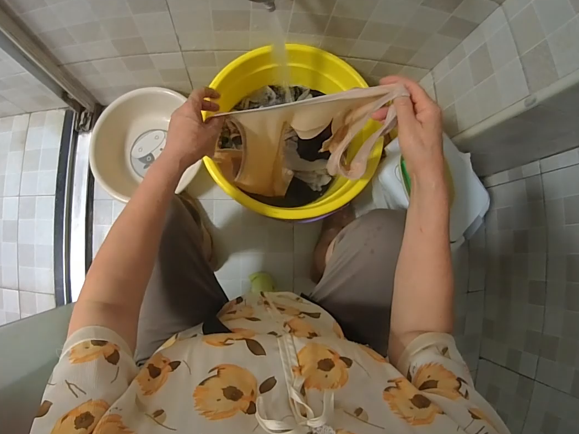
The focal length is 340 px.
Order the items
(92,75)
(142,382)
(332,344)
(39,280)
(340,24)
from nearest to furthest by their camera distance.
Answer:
1. (142,382)
2. (332,344)
3. (340,24)
4. (92,75)
5. (39,280)

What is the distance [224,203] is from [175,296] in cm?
48.8

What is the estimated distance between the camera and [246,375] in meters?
0.300

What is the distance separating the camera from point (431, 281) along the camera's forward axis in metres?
0.386

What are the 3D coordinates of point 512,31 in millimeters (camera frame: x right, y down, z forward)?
(411, -331, 447)

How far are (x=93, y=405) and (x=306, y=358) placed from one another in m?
0.208

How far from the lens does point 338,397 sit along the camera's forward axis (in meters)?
0.278

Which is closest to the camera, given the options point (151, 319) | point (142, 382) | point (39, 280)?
point (142, 382)

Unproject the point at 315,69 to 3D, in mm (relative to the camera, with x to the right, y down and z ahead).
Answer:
(62, -333, 719)

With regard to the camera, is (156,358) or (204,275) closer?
(156,358)

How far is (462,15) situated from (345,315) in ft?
1.992

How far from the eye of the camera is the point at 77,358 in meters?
0.242

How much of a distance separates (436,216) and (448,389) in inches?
7.67

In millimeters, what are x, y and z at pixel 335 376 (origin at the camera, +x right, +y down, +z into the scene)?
(47, 155, 304)

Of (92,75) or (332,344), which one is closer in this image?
(332,344)

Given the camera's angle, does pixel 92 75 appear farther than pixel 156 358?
Yes

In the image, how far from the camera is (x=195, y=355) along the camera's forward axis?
0.319 metres

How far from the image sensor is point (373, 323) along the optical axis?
19.02 inches

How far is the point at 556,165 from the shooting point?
0.730 meters

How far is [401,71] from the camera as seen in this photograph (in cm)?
77.1

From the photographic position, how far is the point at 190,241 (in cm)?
52.9

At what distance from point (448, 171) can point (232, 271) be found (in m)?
0.608

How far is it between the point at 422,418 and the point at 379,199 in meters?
0.530
